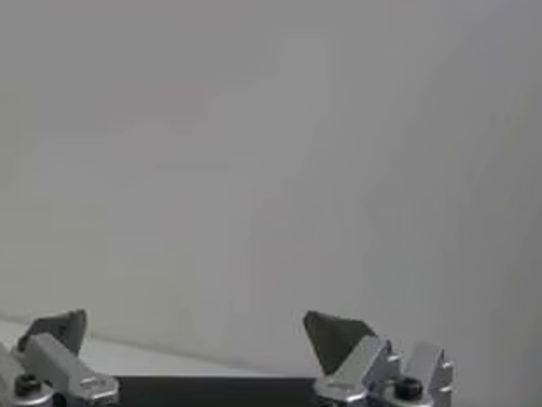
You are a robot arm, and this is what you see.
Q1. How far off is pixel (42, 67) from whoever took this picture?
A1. 21.7in

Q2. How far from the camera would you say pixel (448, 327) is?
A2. 22.6in

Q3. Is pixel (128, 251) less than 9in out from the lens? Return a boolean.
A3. false

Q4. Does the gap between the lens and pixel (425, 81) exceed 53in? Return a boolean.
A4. false

